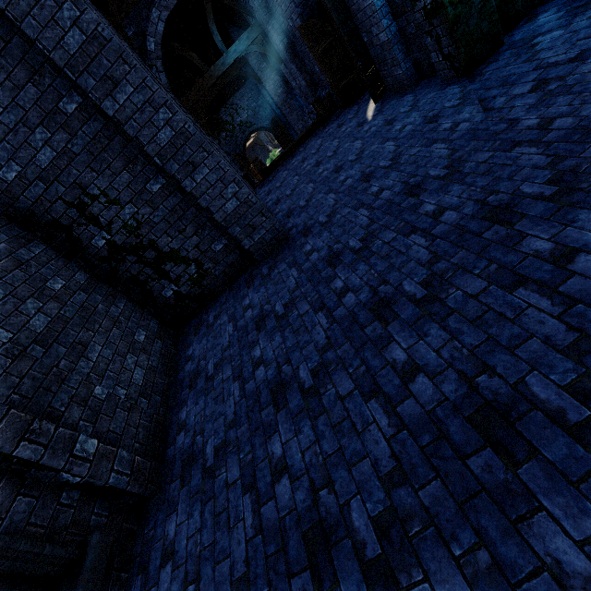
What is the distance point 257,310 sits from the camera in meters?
5.00

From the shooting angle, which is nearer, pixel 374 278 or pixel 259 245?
pixel 374 278

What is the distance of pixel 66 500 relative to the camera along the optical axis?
3131mm

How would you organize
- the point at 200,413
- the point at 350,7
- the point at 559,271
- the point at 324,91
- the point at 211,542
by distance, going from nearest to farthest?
the point at 559,271 → the point at 211,542 → the point at 200,413 → the point at 350,7 → the point at 324,91

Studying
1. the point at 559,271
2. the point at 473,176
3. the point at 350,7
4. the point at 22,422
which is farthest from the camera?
the point at 350,7

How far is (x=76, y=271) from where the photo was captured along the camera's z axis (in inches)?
211

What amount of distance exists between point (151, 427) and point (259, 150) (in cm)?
4690

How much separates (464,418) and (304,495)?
4.64ft

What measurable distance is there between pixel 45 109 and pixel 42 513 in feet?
17.7

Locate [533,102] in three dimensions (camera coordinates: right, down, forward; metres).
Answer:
(3.07, -2.50, 3.82)

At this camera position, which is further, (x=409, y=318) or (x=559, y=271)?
(x=409, y=318)

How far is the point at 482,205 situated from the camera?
3.22 metres

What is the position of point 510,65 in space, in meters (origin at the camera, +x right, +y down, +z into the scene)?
(3.52, -3.77, 4.84)

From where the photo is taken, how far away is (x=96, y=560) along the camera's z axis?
2850mm

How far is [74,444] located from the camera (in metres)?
3.30

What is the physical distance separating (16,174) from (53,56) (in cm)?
193

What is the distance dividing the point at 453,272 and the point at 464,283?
0.65ft

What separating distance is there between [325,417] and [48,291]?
4620 mm

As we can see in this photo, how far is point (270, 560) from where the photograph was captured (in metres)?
2.29

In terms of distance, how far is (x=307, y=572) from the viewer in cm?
208

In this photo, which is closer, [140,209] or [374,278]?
[374,278]

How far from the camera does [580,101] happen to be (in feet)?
10.7

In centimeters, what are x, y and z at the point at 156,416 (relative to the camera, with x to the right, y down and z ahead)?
(-214, 187, 456)
